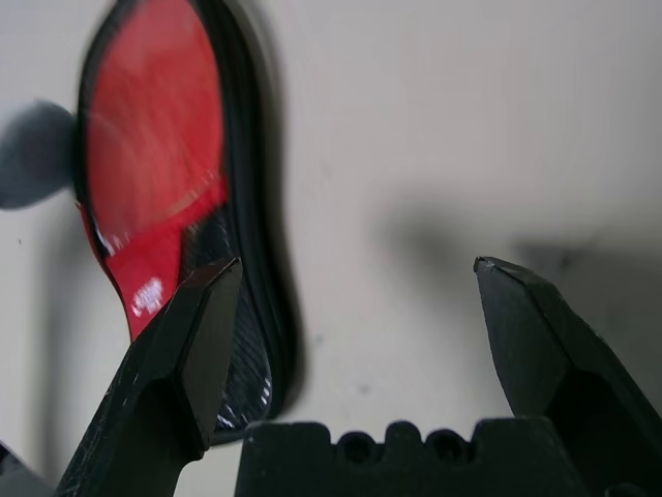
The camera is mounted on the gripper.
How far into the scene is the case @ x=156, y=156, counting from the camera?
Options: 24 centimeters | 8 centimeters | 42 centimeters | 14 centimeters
24 centimeters
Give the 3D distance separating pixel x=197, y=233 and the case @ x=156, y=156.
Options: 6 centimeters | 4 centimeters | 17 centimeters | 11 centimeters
6 centimeters
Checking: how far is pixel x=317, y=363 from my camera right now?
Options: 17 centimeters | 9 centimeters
17 centimeters
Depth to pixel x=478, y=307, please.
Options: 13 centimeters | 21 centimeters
13 centimeters
